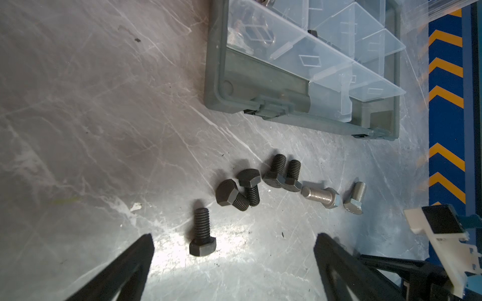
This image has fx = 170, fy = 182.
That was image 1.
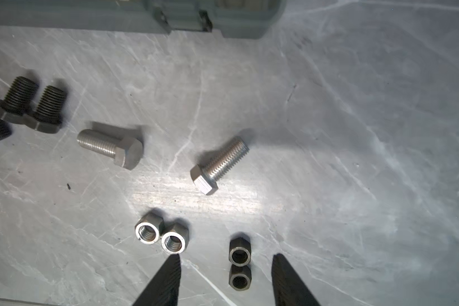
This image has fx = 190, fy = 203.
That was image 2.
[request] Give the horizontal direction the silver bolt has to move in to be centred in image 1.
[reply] Left.
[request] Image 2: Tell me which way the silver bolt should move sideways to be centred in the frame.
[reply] Right.
